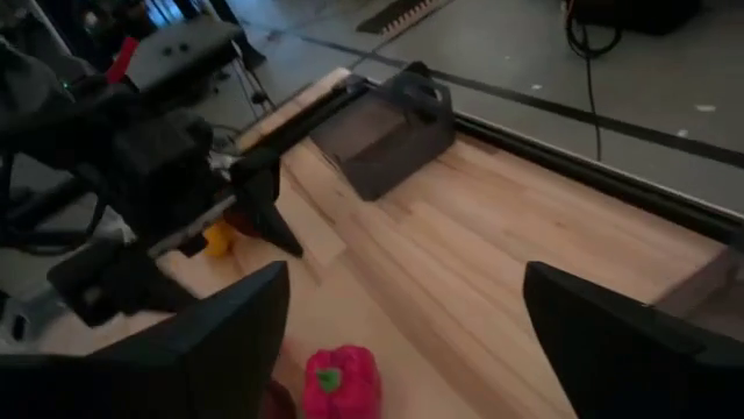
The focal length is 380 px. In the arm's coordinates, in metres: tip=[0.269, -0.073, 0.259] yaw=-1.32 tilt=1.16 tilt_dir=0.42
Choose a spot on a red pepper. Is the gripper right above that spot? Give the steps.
Red pepper: at (342, 396)
Where the gripper would land: below the image
Error right in the image ≈ -0.119 m
Error up in the image ≈ 0.043 m
Image right, in the arm's axes = (cos(yaw), sin(yaw)) = (cos(-1.32), sin(-1.32)) = (0.248, -0.969)
Image up, in the arm's axes = (-sin(yaw), cos(yaw)) = (0.969, 0.248)
Move = error right * image right + error up * image up = -0.119 * (0.248, -0.969) + 0.043 * (0.969, 0.248) = (0.012, 0.126) m
Target = tip + move = (0.269, -0.073) + (0.012, 0.126) = (0.281, 0.053) m
Distance to move = sqrt(0.012^2 + 0.126^2) = 0.127 m
Lined up (within 0.02 m)? 0.127 >= 0.02, so no
